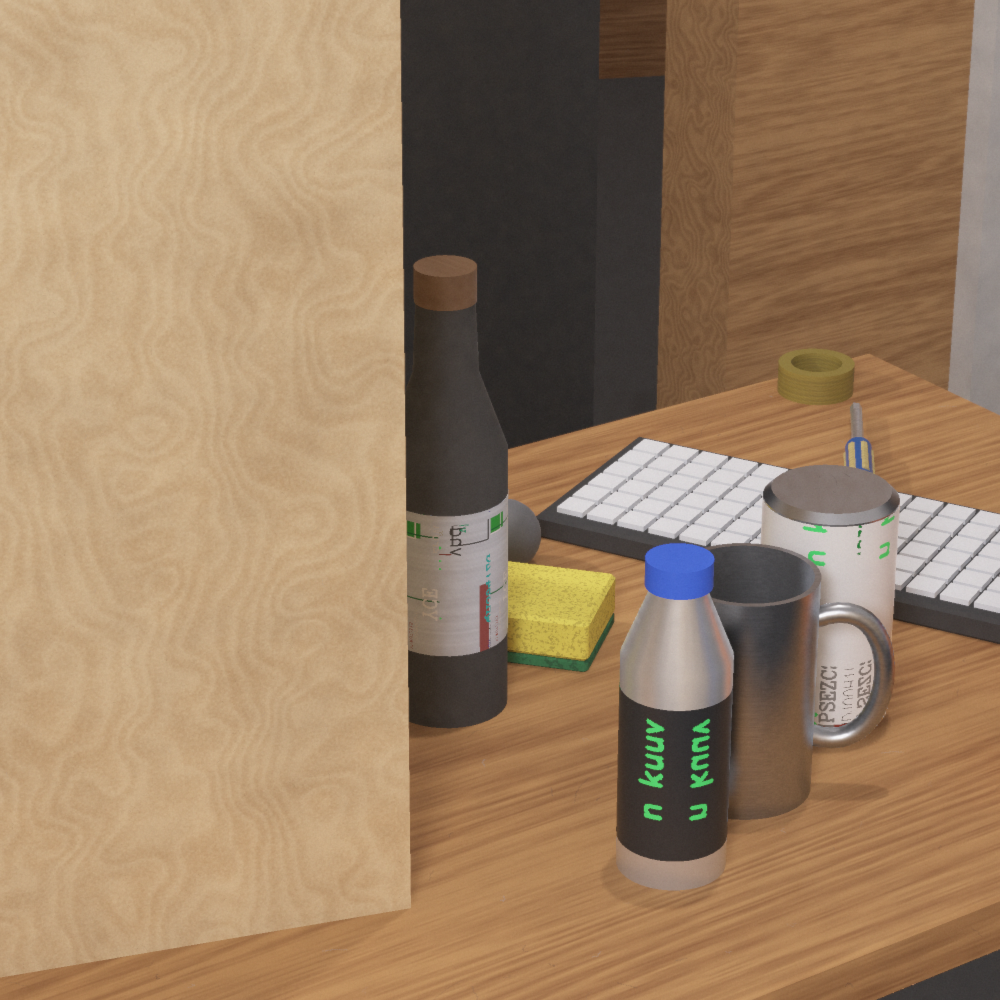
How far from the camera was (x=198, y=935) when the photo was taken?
130.1 centimetres

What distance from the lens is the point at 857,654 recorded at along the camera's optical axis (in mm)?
1449

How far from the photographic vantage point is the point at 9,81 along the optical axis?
1.126m

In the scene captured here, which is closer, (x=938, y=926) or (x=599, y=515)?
(x=938, y=926)

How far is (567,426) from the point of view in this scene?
2.242m

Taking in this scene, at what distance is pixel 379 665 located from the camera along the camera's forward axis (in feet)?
4.185

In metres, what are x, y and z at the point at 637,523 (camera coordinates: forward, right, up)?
(1.660, 0.076, -0.013)

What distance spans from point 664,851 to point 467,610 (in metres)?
0.181

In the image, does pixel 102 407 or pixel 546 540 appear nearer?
pixel 102 407

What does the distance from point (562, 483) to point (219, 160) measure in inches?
24.29

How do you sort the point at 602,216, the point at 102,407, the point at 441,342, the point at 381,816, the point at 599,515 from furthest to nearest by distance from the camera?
the point at 602,216
the point at 599,515
the point at 441,342
the point at 381,816
the point at 102,407

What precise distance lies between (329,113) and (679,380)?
185.4 centimetres

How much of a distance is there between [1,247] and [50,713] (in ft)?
0.669

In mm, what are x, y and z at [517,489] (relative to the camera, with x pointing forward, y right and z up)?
(1743, 10, 6)

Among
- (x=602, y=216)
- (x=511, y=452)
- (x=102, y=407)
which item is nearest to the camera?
(x=102, y=407)

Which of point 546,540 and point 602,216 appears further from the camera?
point 602,216

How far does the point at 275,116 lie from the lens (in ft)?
3.818

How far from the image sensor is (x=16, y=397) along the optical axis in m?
1.177

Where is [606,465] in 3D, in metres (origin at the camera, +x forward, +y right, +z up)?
(1.740, 0.062, 0.020)

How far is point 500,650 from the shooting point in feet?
4.858

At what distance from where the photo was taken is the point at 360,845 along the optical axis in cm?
130.9

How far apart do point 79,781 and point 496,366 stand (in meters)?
0.970

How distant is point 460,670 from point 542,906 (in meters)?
0.172
